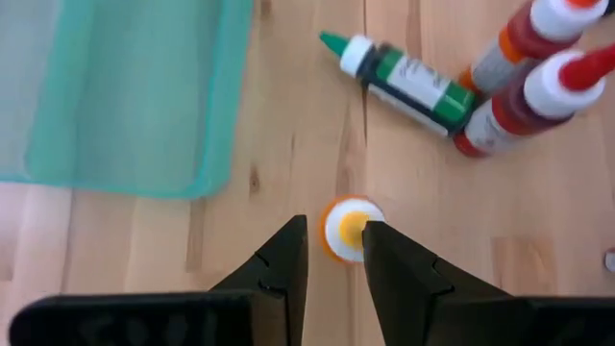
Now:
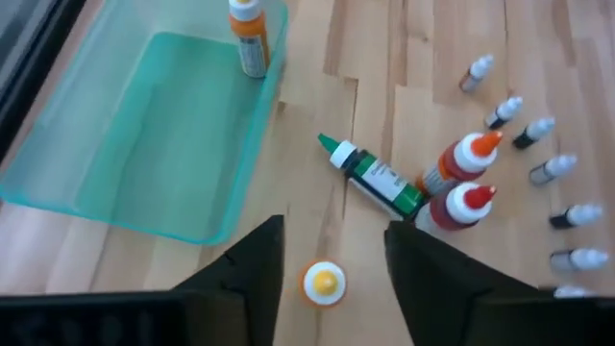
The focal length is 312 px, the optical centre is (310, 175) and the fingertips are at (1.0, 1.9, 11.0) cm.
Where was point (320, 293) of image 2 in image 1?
[347, 245]
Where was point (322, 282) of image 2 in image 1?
[347, 229]
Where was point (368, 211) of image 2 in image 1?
[398, 129]
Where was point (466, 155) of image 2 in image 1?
[556, 10]
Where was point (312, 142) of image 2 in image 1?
[314, 46]
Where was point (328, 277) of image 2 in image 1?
[354, 222]
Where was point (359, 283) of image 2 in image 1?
[398, 218]
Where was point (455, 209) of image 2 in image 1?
[541, 97]
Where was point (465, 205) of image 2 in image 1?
[562, 87]
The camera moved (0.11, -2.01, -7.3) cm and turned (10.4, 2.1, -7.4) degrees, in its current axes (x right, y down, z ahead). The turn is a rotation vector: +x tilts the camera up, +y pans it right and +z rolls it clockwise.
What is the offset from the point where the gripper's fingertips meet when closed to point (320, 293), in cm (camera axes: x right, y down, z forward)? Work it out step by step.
Match in image 1: (347, 245)
Lens distortion: small
Without the rotation = (347, 245) rotated by (-10.4, -2.1, 7.4) degrees = (324, 311)
Shift in y = 311 - 293 = 18 px
Pixels from centre = 311 - 175 = 136 px
Depth = (focal length · move down - pixels from centre · move ahead) / shift = (312 · (-2.01) - 136 · (-7.3)) / 18 = (-627.12 - (-992.8)) / 18 = 365.68 / 18 = 20.3 cm
Right of the camera = (x - centre x) · depth / focal length = (320 - 310) · 20.3 / 312 = 0.7 cm
Down from the camera = (y - centre y) · depth / focal length = (293 - 175) · 20.3 / 312 = 7.7 cm
Offset = (right, down, depth) - fingertips = (0.7, 7.7, 20.3) - (1.0, 1.9, 11.0) = (-0.3, 5.8, 9.3) cm
Between the fingers? no
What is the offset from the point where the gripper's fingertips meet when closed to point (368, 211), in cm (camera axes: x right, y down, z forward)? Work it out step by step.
Match in image 1: (398, 129)
Lens distortion: small
Without the rotation = (398, 129) rotated by (-10.4, -2.1, 7.4) degrees = (387, 197)
Shift in x = 387 - 368 = 19 px
Pixels from centre = 387 - 310 = 77 px
Depth = (focal length · move right - pixels from centre · move ahead) / shift = (312 · 0.11 - 77 · (-7.3)) / 19 = (34.32 - (-562.1)) / 19 = 596.42 / 19 = 31.4 cm
Right of the camera = (x - centre x) · depth / focal length = (368 - 310) · 31.4 / 312 = 5.8 cm
Down from the camera = (y - centre y) · depth / focal length = (211 - 175) · 31.4 / 312 = 3.6 cm
Offset = (right, down, depth) - fingertips = (5.8, 3.6, 31.4) - (1.0, 1.9, 11.0) = (4.8, 1.7, 20.4) cm
Between the fingers? no
